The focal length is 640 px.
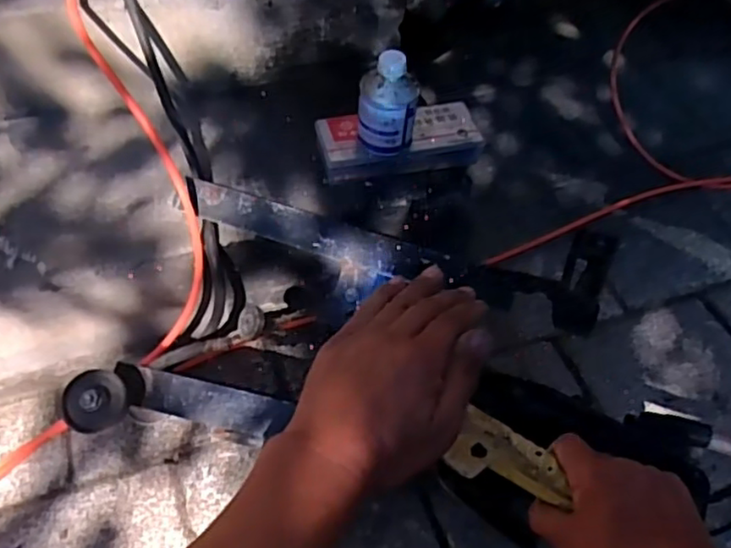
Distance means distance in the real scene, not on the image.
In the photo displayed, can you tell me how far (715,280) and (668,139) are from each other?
28.9cm

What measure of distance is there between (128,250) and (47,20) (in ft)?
0.905

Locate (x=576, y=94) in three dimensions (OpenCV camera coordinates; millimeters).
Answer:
(385, -328, 1165)

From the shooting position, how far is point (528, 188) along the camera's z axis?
1.008 m

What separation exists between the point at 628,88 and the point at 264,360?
2.876 ft

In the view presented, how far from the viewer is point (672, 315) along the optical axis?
0.895m

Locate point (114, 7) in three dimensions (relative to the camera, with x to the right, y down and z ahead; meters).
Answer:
(-0.280, -0.298, 0.714)

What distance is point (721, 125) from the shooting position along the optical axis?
1072 mm

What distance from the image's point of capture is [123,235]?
2.216ft

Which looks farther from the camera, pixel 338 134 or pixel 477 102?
pixel 477 102

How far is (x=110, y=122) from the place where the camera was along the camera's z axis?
2.531 ft

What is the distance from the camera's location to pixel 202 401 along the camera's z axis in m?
0.622

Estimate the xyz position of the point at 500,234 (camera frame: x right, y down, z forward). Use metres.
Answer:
(0.199, -0.058, 0.943)

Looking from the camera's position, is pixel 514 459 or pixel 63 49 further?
pixel 63 49

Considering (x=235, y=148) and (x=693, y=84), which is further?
(x=693, y=84)

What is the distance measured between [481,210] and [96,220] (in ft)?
1.801

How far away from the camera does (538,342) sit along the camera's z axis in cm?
84.5

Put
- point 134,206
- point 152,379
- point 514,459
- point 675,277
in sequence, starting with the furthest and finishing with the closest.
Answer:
point 675,277
point 134,206
point 152,379
point 514,459

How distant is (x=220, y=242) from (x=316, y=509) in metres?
0.401

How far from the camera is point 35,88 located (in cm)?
73.5

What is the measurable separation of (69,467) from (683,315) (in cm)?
80.9

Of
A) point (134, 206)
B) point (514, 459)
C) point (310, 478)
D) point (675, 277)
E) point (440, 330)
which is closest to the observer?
point (310, 478)

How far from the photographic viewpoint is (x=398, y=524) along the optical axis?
0.696 m
